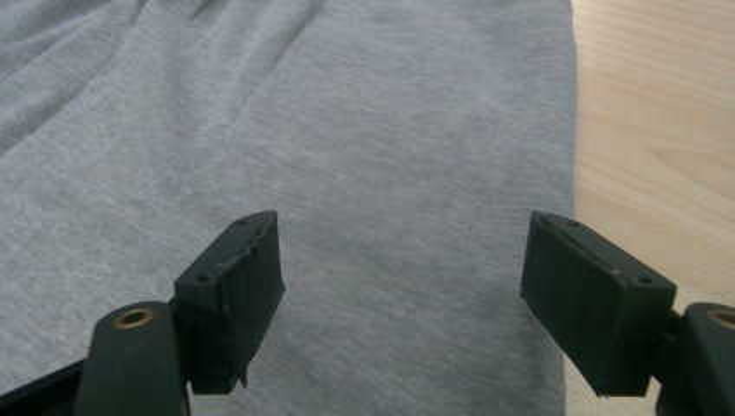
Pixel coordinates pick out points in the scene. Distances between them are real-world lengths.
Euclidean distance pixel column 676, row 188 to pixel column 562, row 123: 0.049 m
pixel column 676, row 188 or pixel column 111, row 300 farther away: Pixel column 676, row 188
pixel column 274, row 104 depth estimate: 0.172 m
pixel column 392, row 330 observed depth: 0.119 m
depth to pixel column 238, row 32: 0.199 m
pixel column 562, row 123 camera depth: 0.156 m
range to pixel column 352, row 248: 0.135 m
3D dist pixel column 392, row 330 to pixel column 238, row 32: 0.172 m
